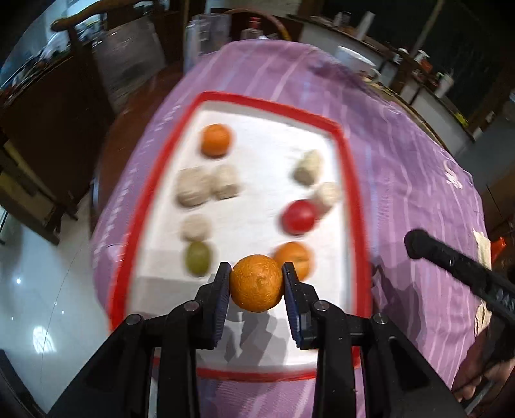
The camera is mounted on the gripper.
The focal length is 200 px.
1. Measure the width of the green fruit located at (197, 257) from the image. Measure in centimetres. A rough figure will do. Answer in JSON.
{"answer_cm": 2}
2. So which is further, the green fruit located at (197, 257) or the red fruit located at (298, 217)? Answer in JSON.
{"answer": "red fruit"}
